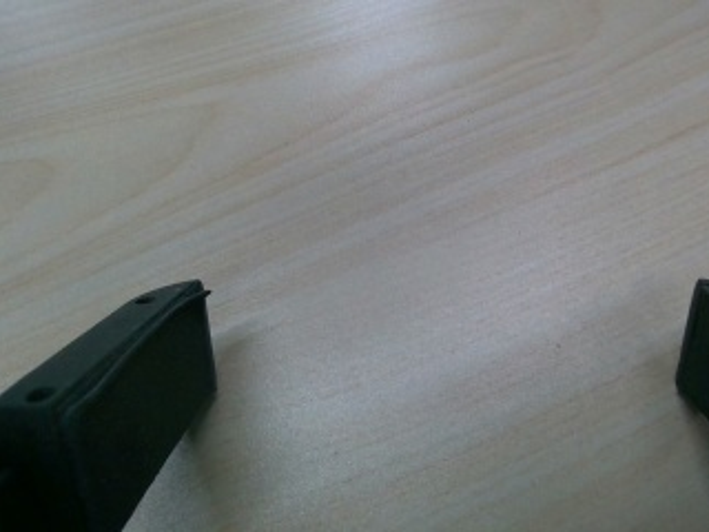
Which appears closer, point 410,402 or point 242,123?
point 410,402

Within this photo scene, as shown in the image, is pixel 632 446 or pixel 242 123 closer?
pixel 632 446

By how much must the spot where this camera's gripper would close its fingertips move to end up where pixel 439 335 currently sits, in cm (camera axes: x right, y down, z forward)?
(-0.1, 0.8, -0.8)

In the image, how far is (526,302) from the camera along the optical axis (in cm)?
10.6

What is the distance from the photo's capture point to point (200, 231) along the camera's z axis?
122 millimetres

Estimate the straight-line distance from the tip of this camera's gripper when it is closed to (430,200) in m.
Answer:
0.025

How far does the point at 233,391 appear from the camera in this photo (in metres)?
0.104

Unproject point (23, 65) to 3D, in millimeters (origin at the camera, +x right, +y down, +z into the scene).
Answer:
(-99, -60, 153)

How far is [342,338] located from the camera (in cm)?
10.6

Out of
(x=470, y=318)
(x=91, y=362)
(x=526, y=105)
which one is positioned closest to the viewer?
(x=91, y=362)

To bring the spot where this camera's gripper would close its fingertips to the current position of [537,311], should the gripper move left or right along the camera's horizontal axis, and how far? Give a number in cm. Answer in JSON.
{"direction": "right", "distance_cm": 2.1}

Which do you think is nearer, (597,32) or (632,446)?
(632,446)

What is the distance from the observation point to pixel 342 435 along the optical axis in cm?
9.7

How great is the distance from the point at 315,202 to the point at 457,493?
74 mm

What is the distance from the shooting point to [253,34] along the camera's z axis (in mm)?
152

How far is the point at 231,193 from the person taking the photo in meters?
0.126

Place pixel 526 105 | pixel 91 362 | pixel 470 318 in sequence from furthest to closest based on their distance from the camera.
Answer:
pixel 526 105, pixel 470 318, pixel 91 362

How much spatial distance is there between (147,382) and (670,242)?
0.114 meters

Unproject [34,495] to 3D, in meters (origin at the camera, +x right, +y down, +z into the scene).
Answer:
(-0.037, 0.027, 0.059)

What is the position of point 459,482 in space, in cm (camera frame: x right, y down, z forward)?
(2.0, 4.2, 9.1)

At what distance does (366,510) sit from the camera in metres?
0.090

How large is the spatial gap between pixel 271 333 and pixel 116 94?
0.090m

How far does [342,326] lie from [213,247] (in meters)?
0.038

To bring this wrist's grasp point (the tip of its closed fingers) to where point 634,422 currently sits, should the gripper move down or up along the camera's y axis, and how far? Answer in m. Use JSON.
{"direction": "down", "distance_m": 0.024}

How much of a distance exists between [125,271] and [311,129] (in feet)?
0.194

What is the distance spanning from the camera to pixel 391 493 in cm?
9.1

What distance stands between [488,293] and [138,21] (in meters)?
0.139
